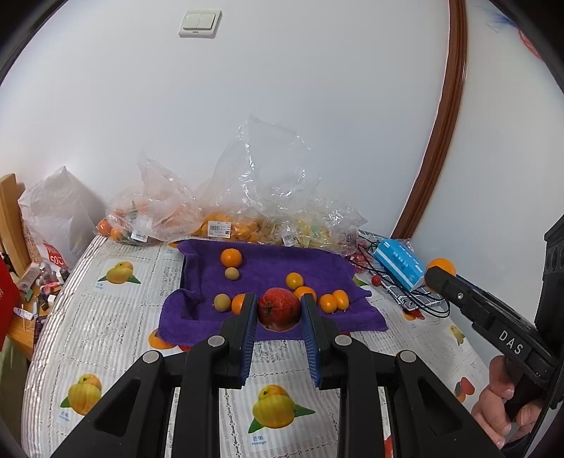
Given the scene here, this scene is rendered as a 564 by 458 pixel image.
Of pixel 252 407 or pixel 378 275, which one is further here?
pixel 378 275

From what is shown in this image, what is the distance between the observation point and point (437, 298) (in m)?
0.48

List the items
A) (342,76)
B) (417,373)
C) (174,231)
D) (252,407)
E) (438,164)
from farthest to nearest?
(438,164)
(342,76)
(174,231)
(252,407)
(417,373)

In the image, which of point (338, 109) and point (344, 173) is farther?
point (344, 173)

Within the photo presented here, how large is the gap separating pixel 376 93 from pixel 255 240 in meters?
0.54

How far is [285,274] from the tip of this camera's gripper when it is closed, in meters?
0.31

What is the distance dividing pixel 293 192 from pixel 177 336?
1.074 feet

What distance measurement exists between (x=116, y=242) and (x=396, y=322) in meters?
0.63

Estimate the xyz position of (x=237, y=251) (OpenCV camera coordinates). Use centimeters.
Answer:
(-8.1, 1.4, 41.9)

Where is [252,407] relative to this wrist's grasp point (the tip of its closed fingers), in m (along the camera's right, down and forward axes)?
(-0.031, 0.161, 0.074)

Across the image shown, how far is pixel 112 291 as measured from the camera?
0.923 ft

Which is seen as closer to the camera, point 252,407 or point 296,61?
point 252,407

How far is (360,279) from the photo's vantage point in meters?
0.49

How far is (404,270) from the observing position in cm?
48.6

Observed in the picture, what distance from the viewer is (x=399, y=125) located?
533mm

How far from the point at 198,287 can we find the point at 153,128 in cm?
39.7

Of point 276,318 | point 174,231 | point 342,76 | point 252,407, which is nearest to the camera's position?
point 276,318

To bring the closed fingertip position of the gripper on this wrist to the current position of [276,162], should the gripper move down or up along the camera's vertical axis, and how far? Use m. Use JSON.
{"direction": "up", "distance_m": 0.206}

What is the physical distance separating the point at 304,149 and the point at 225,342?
0.42 m

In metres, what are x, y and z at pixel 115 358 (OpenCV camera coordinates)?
(-0.216, 0.150, 0.195)

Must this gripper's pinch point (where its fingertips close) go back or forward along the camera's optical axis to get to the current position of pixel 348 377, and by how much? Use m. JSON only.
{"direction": "back", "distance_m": 0.074}

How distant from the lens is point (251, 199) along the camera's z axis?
33.1 centimetres

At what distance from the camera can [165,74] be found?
336 millimetres

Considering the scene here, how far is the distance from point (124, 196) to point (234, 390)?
0.40 metres

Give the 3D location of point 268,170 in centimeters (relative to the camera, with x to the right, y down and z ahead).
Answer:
(-2.1, -15.1, 42.5)

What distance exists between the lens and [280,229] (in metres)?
0.49

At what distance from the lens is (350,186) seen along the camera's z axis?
625mm
